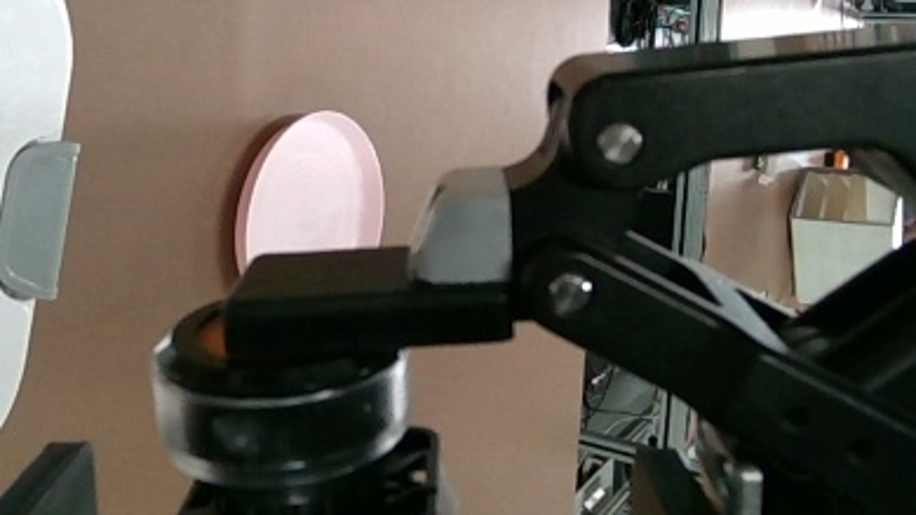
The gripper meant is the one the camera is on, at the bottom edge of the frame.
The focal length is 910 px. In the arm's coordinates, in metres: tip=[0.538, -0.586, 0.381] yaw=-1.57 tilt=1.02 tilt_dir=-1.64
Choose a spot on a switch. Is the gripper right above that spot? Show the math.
Switch: at (290, 480)
Going straight down, the gripper lands at: (363, 495)
Offset right in the picture ~ -0.019 m
Offset up in the picture ~ 0.012 m
Picture right, in the arm's axes = (cos(yaw), sin(yaw)) = (cos(-1.57), sin(-1.57)) = (0.001, -1.000)
Picture up, in the arm's axes = (-sin(yaw), cos(yaw)) = (1.000, 0.001)
Move = offset right * picture right + offset up * picture up = -0.019 * (0.001, -1.000) + 0.012 * (1.000, 0.001) = (0.012, 0.019) m
New position = tip + move = (0.538, -0.586) + (0.012, 0.019) = (0.550, -0.567) m
Length of the move = sqrt(0.012**2 + 0.019**2) = 0.022 m
Lined up (within 0.02 m)? 0.022 >= 0.02, so no
